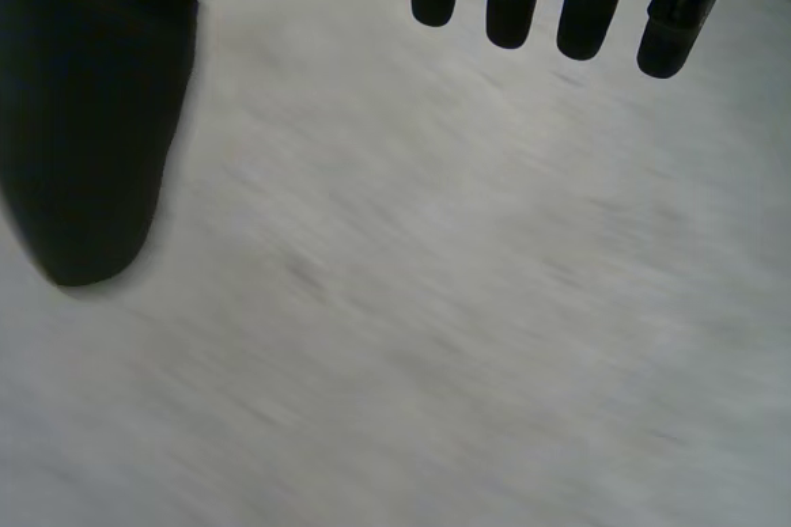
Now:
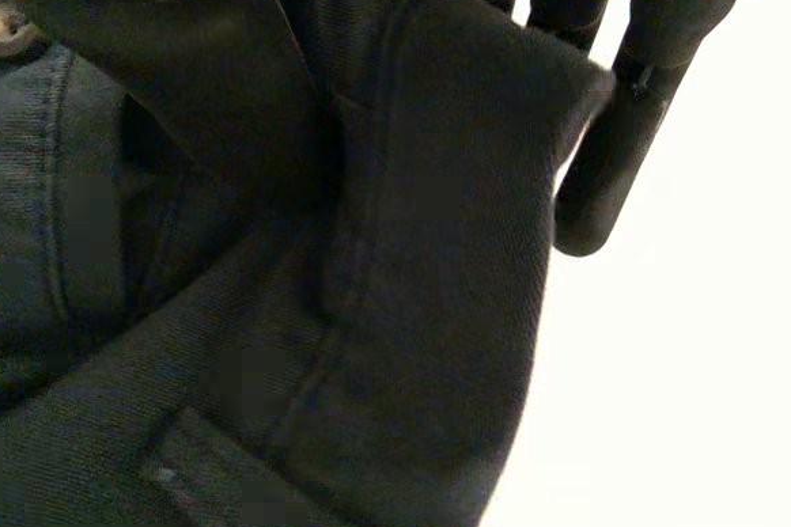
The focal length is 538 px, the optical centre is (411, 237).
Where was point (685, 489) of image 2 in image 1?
[322, 351]
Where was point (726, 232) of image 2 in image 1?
[444, 165]
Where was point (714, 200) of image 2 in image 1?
[445, 137]
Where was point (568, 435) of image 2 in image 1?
[237, 284]
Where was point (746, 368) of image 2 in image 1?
[414, 272]
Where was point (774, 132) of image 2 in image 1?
[515, 103]
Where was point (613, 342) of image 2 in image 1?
[310, 221]
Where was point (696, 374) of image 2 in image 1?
[371, 265]
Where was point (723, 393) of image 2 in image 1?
[387, 285]
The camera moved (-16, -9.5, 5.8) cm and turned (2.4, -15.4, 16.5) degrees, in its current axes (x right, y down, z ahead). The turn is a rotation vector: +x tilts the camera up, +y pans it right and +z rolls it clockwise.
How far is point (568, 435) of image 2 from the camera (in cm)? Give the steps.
Match in image 1: (237, 284)
Lens distortion: small
Without the rotation = (237, 284) rotated by (-2.4, 15.4, -16.5) degrees = (407, 330)
Disparity in x = 407 - 568 = -161 px
Pixels from centre = 407 - 411 = -4 px
Depth = (focal length · move right - pixels from centre · move ahead) / disparity = (538 · (-16) - (-4) · 5.8) / (-161) = (-8608 - (-23.2)) / (-161) = -8584.8 / (-161) = 53.3 cm
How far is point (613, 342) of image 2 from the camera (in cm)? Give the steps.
Match in image 1: (310, 221)
Lens distortion: small
Without the rotation = (310, 221) rotated by (-2.4, 15.4, -16.5) degrees = (457, 252)
Disparity in x = 457 - 613 = -156 px
Pixels from centre = 457 - 411 = 46 px
Depth = (focal length · move right - pixels from centre · move ahead) / disparity = (538 · (-16) - 46 · 5.8) / (-156) = (-8608 - 266.8) / (-156) = -8874.8 / (-156) = 56.9 cm
